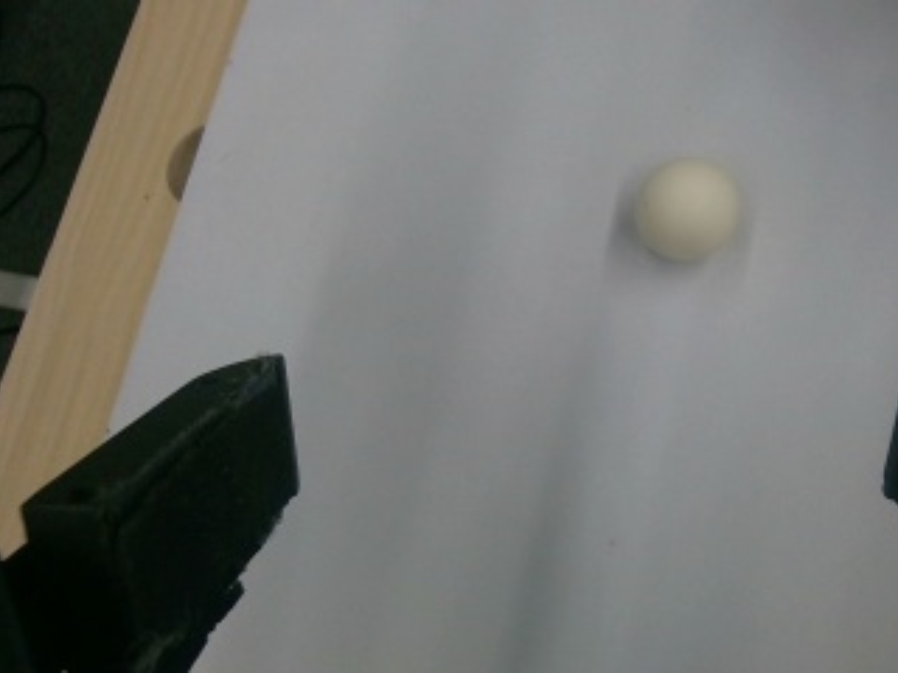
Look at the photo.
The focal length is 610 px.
Q1. Can I get the width of the white ball?
A1. ~38 millimeters

Q2. Can you tell how far the white ball is from the camera?
A2. ~225 millimeters

